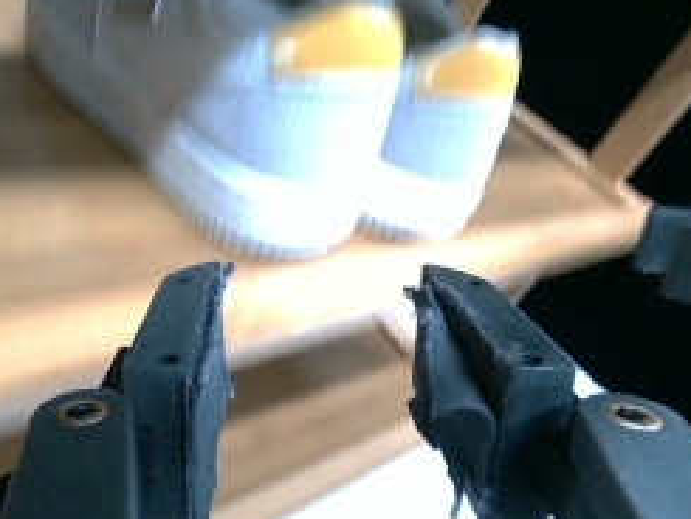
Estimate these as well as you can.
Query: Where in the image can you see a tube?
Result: not found
Query: depth from camera for the spot at 4,198
Answer in centimeters. A rough figure will do. Write numbers in words.
Result: fifteen centimetres
Query: The spot at 331,221 or the shoes at pixel 280,102, farther from camera?
Result: the spot at 331,221
Query: I want to know how far the spot at 4,193 is from the camera. Answer in centimeters. A rough figure will do. Write numbers in words.
Result: fifteen centimetres
